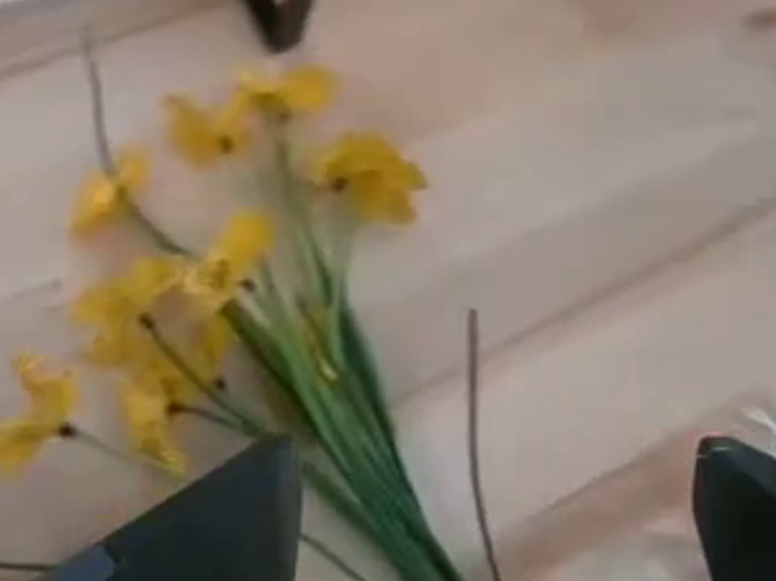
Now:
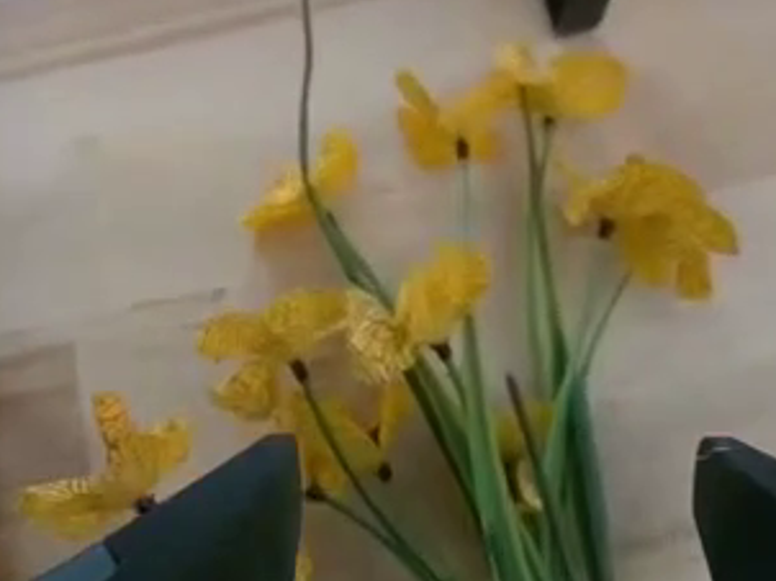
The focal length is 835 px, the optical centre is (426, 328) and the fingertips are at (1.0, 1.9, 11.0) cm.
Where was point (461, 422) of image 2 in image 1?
[273, 335]
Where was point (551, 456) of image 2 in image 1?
[337, 346]
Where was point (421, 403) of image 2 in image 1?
[235, 326]
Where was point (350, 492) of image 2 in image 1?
[204, 399]
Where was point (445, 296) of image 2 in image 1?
[245, 247]
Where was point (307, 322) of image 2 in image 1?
[147, 284]
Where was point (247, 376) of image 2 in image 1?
[107, 334]
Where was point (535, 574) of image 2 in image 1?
[346, 430]
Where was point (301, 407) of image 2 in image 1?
[152, 348]
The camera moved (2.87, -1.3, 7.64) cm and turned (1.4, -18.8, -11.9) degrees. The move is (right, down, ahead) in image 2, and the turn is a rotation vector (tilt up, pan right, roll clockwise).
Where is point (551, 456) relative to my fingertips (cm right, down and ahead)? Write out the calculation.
Same point in image 1: (337, 346)
Lens distortion: small
With the camera's turn undone = (337, 346) rotated by (-1.4, 18.8, 11.9) degrees = (608, 377)
Disparity in y = 377 − 456 = -79 px
Pixels from centre = 377 − 328 = 49 px
Depth = (focal length × move down − pixels from centre × move ahead) / disparity = (835 × (-1.3) − 49 × 7.64) / (-79) = (-1085.5 − 374.36) / (-79) = -1459.86 / (-79) = 18.5 cm
Right of the camera = (x − centre x) × depth / focal length = (551 − 426) × 18.5 / 835 = 2.8 cm
Down from the camera = (y − centre y) × depth / focal length = (456 − 328) × 18.5 / 835 = 2.8 cm
Offset = (right, down, depth) − fingertips = (2.8, 2.8, 18.5) − (1.0, 1.9, 11.0) = (1.8, 0.9, 7.5) cm
Between the fingers? no
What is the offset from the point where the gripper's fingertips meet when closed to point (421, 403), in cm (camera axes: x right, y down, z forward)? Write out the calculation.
Same point in image 1: (235, 326)
Lens distortion: small
With the camera's turn undone = (235, 326) rotated by (-1.4, 18.8, 11.9) degrees = (513, 336)
Disparity in x = 513 − 421 = 92 px
Pixels from centre = 513 − 426 = 87 px
Depth = (focal length × move right − pixels from centre × move ahead) / disparity = (835 × 2.87 − 87 × 7.64) / 92 = (2396.45 − 664.68) / 92 = 1731.77 / 92 = 18.8 cm
Right of the camera = (x − centre x) × depth / focal length = (421 − 426) × 18.8 / 835 = -0.1 cm
Down from the camera = (y − centre y) × depth / focal length = (403 − 328) × 18.8 / 835 = 1.7 cm
Offset = (right, down, depth) − fingertips = (-0.1, 1.7, 18.8) − (1.0, 1.9, 11.0) = (-1.1, -0.2, 7.8) cm
Between the fingers? no
